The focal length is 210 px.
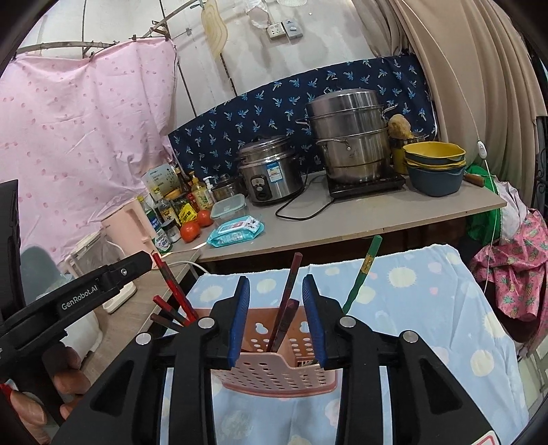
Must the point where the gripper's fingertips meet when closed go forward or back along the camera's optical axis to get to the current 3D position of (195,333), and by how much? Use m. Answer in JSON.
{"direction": "back", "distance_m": 0.060}

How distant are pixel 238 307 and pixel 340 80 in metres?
1.070

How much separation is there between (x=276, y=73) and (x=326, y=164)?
65.0cm

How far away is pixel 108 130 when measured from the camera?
689mm

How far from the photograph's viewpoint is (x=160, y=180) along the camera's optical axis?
3.365 ft

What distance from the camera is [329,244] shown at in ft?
1.886

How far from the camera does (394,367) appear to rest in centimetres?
6.0

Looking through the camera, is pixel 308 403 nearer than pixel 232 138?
Yes

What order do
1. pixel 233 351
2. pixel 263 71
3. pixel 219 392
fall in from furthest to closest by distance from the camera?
pixel 263 71 > pixel 219 392 > pixel 233 351

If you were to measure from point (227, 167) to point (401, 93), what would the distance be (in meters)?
1.013

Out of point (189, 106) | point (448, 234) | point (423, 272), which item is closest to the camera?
point (423, 272)

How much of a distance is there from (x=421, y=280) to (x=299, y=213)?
1.530 ft

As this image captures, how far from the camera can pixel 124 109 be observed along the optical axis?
73.5cm

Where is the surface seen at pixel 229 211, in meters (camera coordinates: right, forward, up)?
(-0.175, 0.789, 0.072)

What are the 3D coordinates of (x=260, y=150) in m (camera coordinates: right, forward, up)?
(-0.060, 0.784, 0.311)

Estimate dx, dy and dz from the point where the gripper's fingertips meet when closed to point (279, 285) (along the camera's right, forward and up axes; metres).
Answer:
(0.007, 0.344, -0.090)

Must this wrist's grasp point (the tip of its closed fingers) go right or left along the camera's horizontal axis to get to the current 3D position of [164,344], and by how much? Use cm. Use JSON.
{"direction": "left", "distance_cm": 4.6}

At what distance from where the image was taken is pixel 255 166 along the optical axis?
0.807m

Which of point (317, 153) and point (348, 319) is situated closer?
point (348, 319)

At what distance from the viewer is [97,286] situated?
0.085m

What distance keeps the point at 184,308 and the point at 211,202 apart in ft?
2.847

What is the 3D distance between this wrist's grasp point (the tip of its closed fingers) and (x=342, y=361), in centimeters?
7.1

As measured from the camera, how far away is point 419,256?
40.6 centimetres

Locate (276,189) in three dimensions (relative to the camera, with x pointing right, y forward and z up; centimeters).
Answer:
(0.2, 83.6, 16.3)

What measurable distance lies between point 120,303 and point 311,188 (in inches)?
34.30

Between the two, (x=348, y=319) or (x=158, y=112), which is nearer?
(x=348, y=319)

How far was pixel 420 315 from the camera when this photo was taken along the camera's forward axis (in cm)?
28.6
